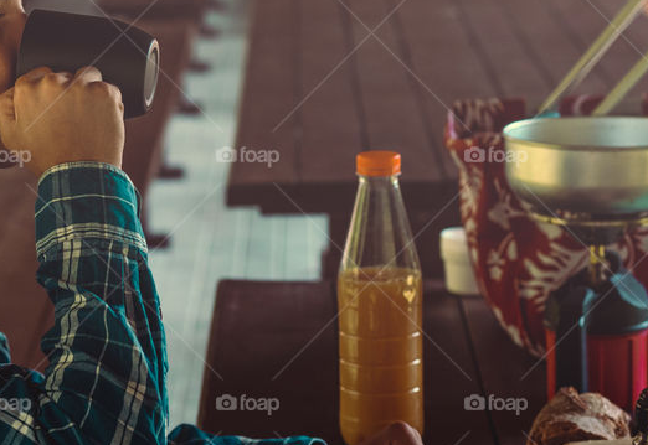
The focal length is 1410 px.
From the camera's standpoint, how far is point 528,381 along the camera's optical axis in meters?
1.60

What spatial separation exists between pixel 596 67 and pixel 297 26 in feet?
3.12

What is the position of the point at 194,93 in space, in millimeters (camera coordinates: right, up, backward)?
(-600, 598, -6487)

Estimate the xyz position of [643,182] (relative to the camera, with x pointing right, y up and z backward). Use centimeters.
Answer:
(31, 4, -138)

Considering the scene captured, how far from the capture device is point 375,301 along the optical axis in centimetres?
144

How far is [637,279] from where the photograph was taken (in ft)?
5.27

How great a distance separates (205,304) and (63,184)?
2888 millimetres

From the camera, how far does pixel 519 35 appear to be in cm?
372

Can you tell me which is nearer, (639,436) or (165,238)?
(639,436)

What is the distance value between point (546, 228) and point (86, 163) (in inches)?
25.1

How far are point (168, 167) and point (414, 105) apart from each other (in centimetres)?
247

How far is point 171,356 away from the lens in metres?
3.75

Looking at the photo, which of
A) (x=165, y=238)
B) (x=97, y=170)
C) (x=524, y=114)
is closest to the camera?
(x=97, y=170)

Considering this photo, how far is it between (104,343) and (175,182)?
4.19 metres

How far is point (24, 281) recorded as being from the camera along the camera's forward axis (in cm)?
288

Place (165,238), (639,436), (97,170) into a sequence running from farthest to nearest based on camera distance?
(165,238), (97,170), (639,436)

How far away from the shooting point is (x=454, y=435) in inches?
57.3

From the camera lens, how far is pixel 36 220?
1169 millimetres

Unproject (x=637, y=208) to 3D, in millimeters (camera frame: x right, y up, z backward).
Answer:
(303, 13, -1389)

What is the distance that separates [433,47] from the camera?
359 centimetres

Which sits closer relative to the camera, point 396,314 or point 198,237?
point 396,314

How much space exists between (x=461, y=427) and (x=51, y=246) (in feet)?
1.74

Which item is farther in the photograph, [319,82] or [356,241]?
[319,82]
